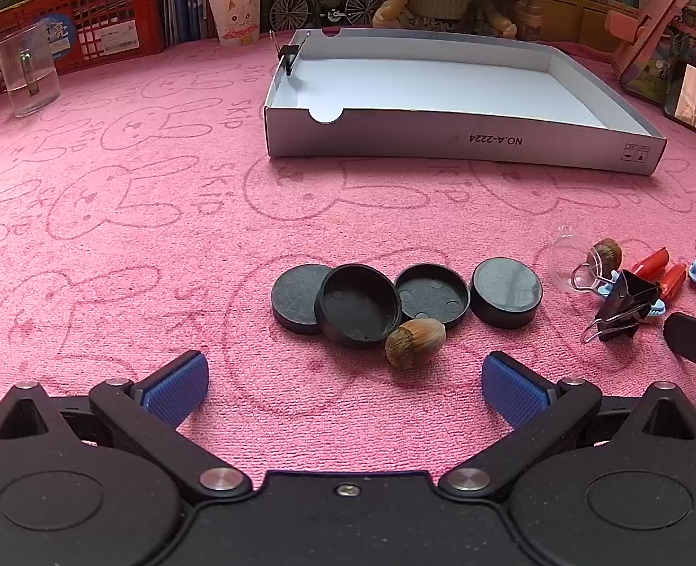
Query: Now determine: the desk at <136, 216> or the brown hazelnut at <415, 343>, which is farther from the camera?
Result: the desk
Query: Looking at this photo, what's the depth of the surface at <510, 421>?
Result: 4.6 inches
Query: Determine whether the surface at <143, 251> is positioned at a distance of less than 5.8 inches from the camera. Return a boolean.
Result: false
Query: How far does the camera sit from the surface at <471, 477>?
Result: 2.4 inches
Query: Taking 8 inches as the threshold, is the surface at <536, 115> beyond it from the camera? Return a boolean.
Result: true
Query: What distance separates the surface at <361, 88> from the camera?
Result: 13.4 inches
Query: What depth does the camera see the surface at <186, 69> at?
Result: 16.1 inches
